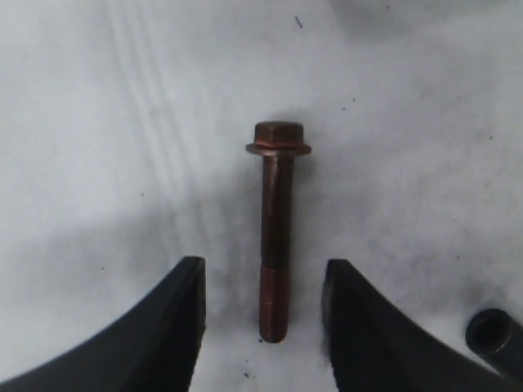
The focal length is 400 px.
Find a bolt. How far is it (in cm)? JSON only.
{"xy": [277, 212], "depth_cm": 12.7}
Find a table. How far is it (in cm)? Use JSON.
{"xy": [99, 122], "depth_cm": 12.6}
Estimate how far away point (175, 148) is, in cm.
12.8
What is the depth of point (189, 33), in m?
0.124
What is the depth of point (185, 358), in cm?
9.5
